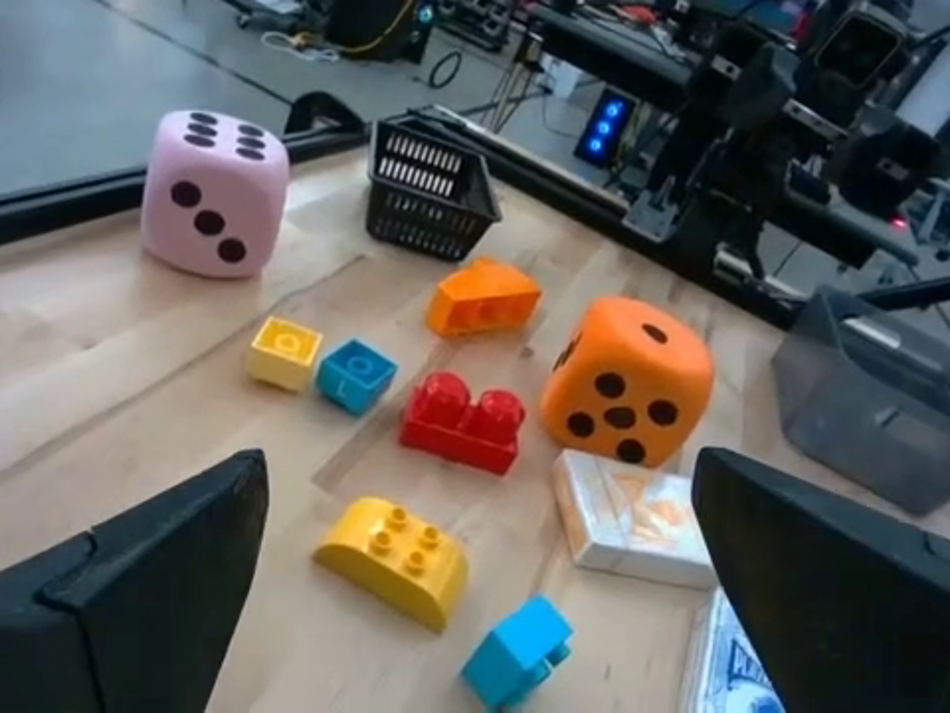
If each object's y is its pixel distance from the top edge of the image, which is nearer zero, the pink die at x=214, y=197 or the yellow brick at x=285, y=345?
Answer:
The pink die
If this photo were rotated 90 degrees counterclockwise, would the yellow brick at x=285, y=345 end up nearer the top or bottom?
Answer:
Bottom
